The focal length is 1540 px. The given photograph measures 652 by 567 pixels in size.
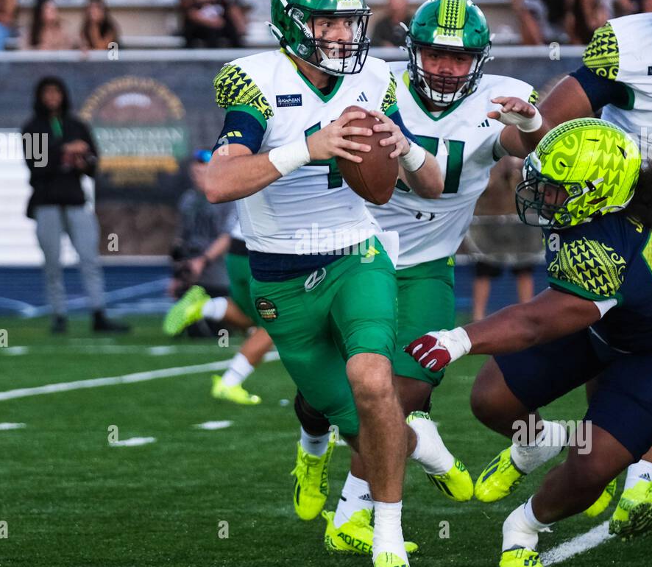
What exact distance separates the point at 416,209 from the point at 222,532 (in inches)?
51.4

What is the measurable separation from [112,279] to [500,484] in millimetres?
8514

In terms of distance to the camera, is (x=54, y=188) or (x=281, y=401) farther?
(x=54, y=188)

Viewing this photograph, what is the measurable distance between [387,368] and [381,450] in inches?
9.5

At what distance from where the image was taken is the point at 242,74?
4745mm

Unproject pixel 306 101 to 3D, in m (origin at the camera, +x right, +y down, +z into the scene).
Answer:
(-0.06, -0.56, 4.80)

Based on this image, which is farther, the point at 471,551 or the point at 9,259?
the point at 9,259

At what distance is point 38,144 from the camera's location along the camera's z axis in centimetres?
1208

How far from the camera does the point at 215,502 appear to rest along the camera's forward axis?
5.76 m

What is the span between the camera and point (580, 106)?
5.46 metres

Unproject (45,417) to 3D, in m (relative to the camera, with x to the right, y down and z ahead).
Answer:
(-1.44, 0.68, 7.92)

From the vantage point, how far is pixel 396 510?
4.54m

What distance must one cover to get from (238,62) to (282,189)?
16.4 inches

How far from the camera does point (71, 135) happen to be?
12.0 metres

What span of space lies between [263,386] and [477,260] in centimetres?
313

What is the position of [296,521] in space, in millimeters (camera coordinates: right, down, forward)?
(-102, 840, 5445)

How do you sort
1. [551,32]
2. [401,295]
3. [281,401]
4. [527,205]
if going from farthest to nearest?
[551,32], [281,401], [401,295], [527,205]

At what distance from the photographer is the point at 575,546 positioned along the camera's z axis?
4999mm

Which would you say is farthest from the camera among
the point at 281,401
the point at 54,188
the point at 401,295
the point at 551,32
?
the point at 551,32

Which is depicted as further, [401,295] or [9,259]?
[9,259]

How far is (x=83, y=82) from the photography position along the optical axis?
42.8ft

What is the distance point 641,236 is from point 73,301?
32.0 feet

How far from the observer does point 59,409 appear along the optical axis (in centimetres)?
819
